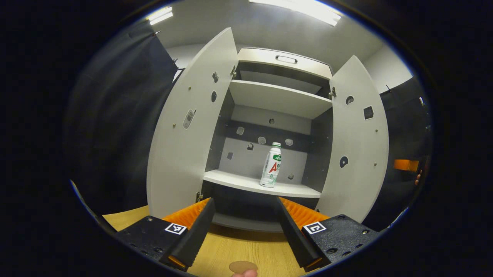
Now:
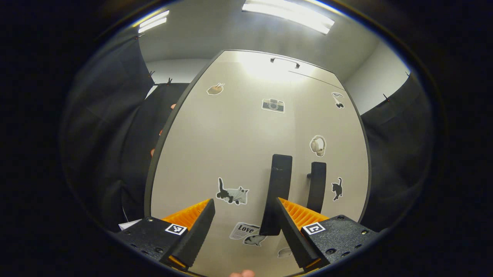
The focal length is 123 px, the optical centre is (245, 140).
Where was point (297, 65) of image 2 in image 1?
[295, 61]
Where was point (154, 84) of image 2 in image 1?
[178, 69]
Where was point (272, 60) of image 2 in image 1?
[276, 57]
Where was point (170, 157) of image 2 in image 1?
[214, 118]
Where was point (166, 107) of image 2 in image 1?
hidden
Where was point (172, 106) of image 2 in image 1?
hidden
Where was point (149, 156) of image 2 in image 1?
hidden
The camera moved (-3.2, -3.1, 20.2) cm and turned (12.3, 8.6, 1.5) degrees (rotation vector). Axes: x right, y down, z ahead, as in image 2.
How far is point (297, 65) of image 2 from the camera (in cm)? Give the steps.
In image 1: (295, 61)
Lens distortion: too large to triangulate
Depth ≈ 36.1 cm
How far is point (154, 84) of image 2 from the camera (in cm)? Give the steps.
In image 1: (178, 69)
Lens distortion: too large to triangulate
Depth ≈ 79.9 cm
